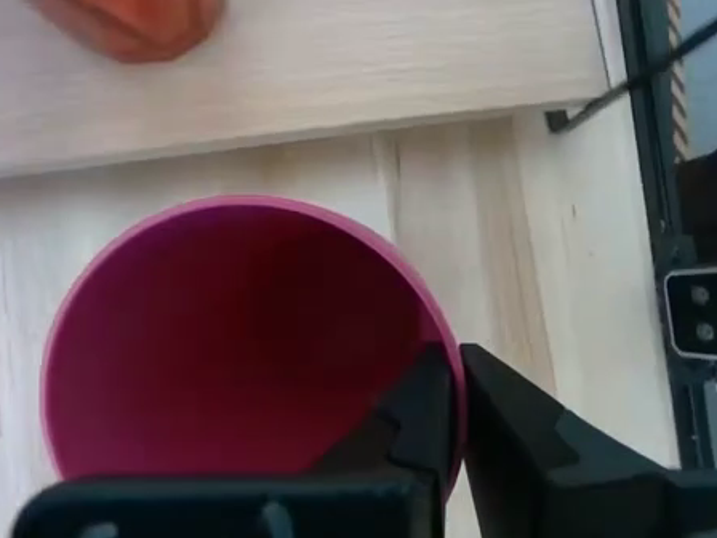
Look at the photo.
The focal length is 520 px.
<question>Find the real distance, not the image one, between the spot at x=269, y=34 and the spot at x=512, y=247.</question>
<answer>14.9 cm</answer>
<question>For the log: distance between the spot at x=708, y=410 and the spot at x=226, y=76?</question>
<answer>29.0 cm</answer>
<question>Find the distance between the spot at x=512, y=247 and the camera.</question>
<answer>25.9 cm</answer>
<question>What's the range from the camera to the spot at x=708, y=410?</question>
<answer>26.2 cm</answer>
